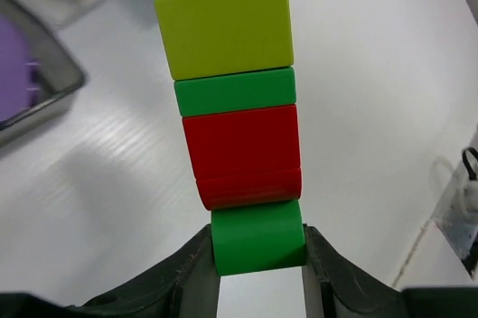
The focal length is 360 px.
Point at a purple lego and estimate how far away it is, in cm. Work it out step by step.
Pixel: (13, 89)
Edges: (12, 23), (12, 116)
Size in pixels = 116 − 23 = 93 px
Real size ≈ 5.6 cm
Distance = focal length × real size ÷ size in pixels = 360 × 5.6 ÷ 93 = 21.7 cm
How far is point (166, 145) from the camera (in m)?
0.291
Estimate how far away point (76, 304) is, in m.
0.248
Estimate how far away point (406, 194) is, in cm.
45.5
